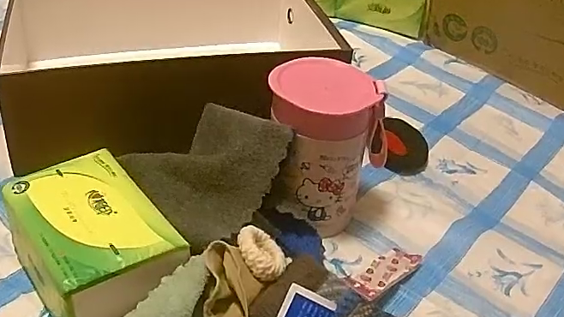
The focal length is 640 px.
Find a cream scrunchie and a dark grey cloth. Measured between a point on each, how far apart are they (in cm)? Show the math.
Cream scrunchie: at (263, 249), depth ≈ 50.1 cm
Dark grey cloth: at (212, 173), depth ≈ 51.1 cm
Gap across the image ≈ 7.3 cm
Depth gap = 51.1 - 50.1 = 1.0 cm
Total distance = √(gap across the image² + depth gap²) = √(7.3² + 1.0²) = 7.4 cm
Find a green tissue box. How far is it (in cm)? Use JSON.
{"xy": [96, 233], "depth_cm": 45.1}
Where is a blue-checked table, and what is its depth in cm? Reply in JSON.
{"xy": [532, 233], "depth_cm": 58.2}
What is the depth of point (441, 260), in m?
0.556
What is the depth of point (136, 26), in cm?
78.7
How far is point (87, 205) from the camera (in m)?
0.473
